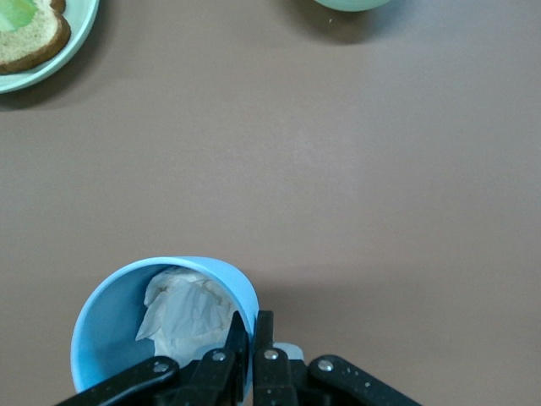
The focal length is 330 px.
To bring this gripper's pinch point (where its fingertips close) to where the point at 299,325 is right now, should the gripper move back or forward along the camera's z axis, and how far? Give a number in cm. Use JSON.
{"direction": "forward", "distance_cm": 12.0}

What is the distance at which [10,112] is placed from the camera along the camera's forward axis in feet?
0.943

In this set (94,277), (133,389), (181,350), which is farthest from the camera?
(94,277)

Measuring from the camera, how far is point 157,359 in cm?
11.2

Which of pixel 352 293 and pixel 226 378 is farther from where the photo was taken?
pixel 352 293

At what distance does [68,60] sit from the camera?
0.895ft

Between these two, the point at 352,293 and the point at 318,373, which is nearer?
the point at 318,373

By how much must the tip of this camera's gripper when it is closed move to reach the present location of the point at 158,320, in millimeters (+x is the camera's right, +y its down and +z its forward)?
(-52, 0, 14)

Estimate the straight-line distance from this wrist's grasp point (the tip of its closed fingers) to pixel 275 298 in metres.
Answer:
0.122

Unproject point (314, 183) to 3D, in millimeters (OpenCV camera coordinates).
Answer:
(36, -20, 290)

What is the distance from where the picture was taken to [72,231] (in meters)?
0.284

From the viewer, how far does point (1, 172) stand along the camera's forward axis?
285mm

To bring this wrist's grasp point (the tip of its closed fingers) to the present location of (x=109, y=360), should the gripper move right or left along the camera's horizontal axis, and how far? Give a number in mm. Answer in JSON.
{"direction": "left", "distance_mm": 70}

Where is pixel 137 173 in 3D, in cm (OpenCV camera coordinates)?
(-12.0, -2.9, 28.8)

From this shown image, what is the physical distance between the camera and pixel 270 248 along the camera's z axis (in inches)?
11.29

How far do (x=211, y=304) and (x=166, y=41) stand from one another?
241 mm

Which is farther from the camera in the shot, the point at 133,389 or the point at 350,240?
the point at 350,240

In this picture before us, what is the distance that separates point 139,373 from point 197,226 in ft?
0.610

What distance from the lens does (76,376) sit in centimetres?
13.4

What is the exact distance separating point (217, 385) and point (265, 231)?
0.193m

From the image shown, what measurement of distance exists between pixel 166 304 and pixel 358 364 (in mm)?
189

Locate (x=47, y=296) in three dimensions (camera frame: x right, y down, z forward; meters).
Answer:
(-0.195, 0.078, 0.281)

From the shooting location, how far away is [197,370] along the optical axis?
0.108m

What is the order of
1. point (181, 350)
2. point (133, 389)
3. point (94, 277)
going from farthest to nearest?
1. point (94, 277)
2. point (181, 350)
3. point (133, 389)

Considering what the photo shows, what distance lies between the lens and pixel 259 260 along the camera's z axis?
286mm

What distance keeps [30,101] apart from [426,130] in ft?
1.165

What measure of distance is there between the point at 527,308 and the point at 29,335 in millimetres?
436
